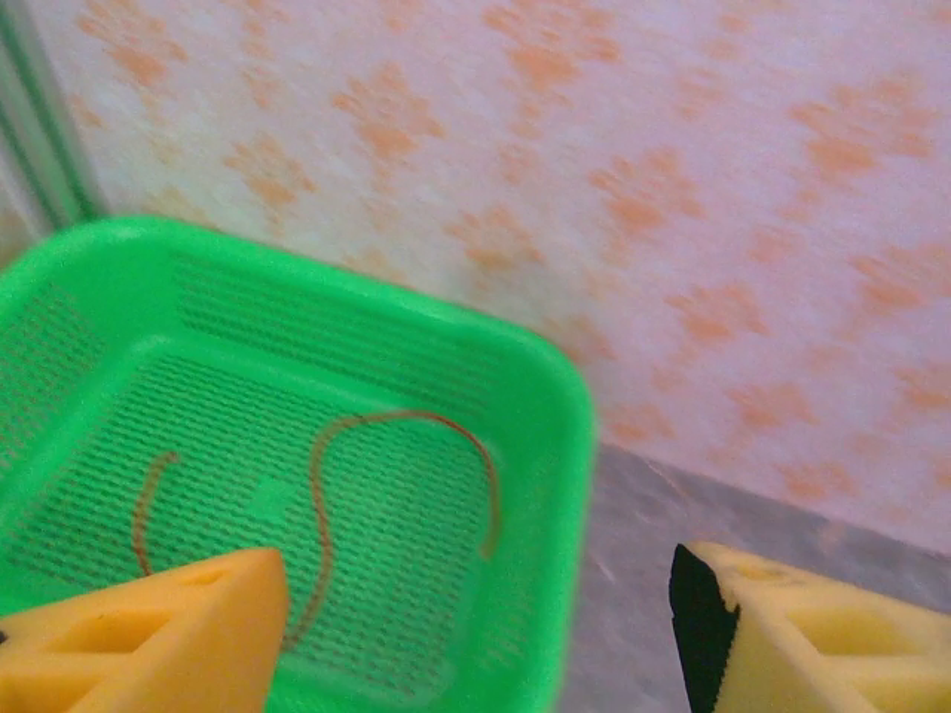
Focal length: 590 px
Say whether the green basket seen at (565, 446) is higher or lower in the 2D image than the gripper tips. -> higher
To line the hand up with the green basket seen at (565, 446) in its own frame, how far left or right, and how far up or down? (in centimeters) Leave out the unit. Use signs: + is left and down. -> -5.5, 13.4
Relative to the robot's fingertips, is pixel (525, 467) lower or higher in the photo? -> higher
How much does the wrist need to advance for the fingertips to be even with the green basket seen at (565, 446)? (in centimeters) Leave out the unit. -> 23.3
